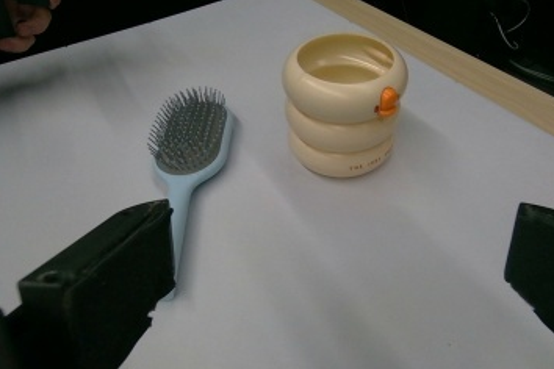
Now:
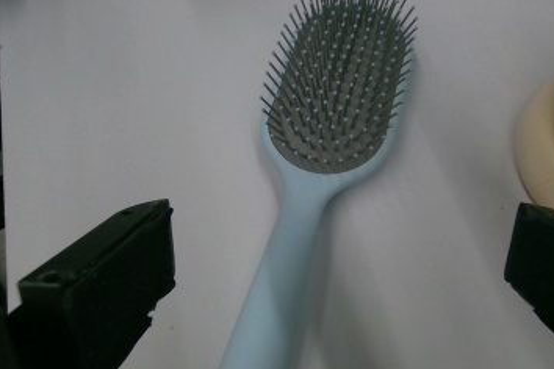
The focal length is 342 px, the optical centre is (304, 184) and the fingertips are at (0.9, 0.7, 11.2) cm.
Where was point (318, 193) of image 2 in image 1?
[186, 184]
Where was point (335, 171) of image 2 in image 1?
[194, 171]
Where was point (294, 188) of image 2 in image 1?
[173, 185]
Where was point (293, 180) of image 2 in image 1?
[171, 182]
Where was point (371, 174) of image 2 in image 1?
[217, 171]
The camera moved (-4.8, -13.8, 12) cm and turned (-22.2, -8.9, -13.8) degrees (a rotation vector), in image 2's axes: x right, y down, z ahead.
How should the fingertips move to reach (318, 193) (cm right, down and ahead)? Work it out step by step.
Match in image 1: (186, 184)
Lens distortion: small
With the camera's turn undone = (186, 184) rotated by (22.2, 8.9, 13.8) degrees = (255, 24)
Shift in y = 24 - 193 = -169 px
Pixels from centre = 24 - 184 = -160 px
Depth = (focal length * move down - pixels from centre * move ahead) / shift = (342 * (-13.8) - (-160) * 12) / (-169) = (-4719.6 - (-1920)) / (-169) = -2799.6 / (-169) = 16.6 cm
Right of the camera = (x - centre x) * depth / focal length = (318 - 304) * 16.6 / 342 = 0.7 cm
Down from the camera = (y - centre y) * depth / focal length = (193 - 184) * 16.6 / 342 = 0.4 cm
From the fingertips = (right, down, depth) - fingertips = (0.7, 0.4, 16.6) - (0.9, 0.7, 11.2) = (-0.2, -0.3, 5.4) cm
Between the fingers? no
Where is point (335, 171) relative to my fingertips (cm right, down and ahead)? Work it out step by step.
Match in image 1: (194, 171)
Lens distortion: small
With the camera's turn undone = (194, 171) rotated by (22.2, 8.9, 13.8) degrees = (265, 11)
Shift in y = 11 - 171 = -160 px
Pixels from centre = 11 - 184 = -173 px
Depth = (focal length * move down - pixels from centre * move ahead) / shift = (342 * (-13.8) - (-173) * 12) / (-160) = (-4719.6 - (-2076)) / (-160) = -2643.6 / (-160) = 16.5 cm
Right of the camera = (x - centre x) * depth / focal length = (335 - 304) * 16.5 / 342 = 1.5 cm
Down from the camera = (y - centre y) * depth / focal length = (171 - 184) * 16.5 / 342 = -0.6 cm
From the fingertips = (right, down, depth) - fingertips = (1.5, -0.6, 16.5) - (0.9, 0.7, 11.2) = (0.6, -1.3, 5.3) cm
Between the fingers? no
